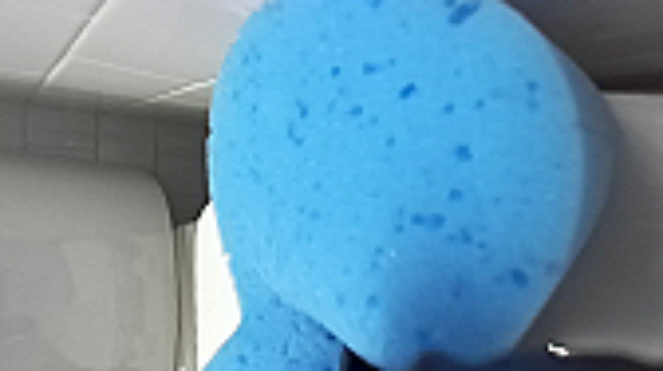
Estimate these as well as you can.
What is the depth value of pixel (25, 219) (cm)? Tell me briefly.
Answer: 32.7 cm from the camera.
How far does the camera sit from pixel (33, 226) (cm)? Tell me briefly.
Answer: 32.9 cm, roughly.
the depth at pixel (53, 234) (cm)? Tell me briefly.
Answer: Approximately 33.9 cm.
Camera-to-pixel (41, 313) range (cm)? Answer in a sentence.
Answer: Its depth is about 32.7 cm.
